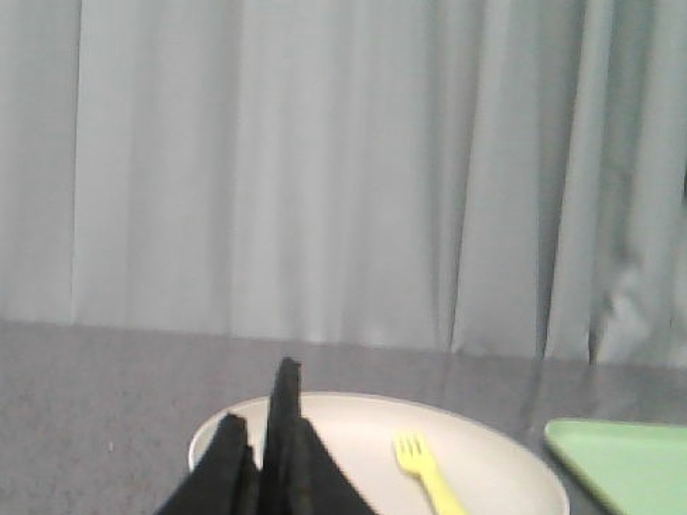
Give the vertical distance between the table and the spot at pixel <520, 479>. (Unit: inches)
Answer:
0.8 in
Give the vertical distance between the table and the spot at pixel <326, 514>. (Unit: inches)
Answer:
6.6 in
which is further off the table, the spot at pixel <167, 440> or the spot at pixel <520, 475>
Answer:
the spot at pixel <520, 475>
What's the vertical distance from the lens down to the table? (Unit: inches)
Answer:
8.3 in
